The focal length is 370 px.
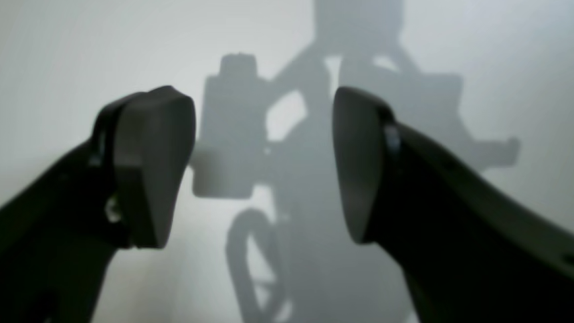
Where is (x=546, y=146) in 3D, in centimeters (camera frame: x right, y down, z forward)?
(13.3, -0.8, 20.2)

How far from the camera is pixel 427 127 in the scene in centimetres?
19.9

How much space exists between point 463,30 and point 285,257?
15.2 cm

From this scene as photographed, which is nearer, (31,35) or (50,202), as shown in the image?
(50,202)

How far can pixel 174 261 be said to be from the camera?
21.1 centimetres

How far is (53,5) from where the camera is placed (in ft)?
0.602

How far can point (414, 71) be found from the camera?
0.194m

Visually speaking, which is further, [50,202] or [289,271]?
[289,271]

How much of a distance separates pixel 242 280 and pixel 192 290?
30 mm

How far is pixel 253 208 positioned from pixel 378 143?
0.133m

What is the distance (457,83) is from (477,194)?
14.2 cm

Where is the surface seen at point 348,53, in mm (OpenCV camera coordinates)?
(32, -57, 192)

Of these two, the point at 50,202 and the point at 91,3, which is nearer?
the point at 50,202

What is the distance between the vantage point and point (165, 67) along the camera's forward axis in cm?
19.1

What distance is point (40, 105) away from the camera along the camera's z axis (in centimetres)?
19.3

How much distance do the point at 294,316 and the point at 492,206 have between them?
0.174 metres

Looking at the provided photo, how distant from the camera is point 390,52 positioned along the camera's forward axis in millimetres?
192

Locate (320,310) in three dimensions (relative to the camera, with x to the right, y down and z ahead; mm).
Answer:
(18, 84, 218)

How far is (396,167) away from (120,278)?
0.626ft

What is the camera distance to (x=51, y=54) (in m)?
0.188

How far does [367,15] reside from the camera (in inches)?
7.43
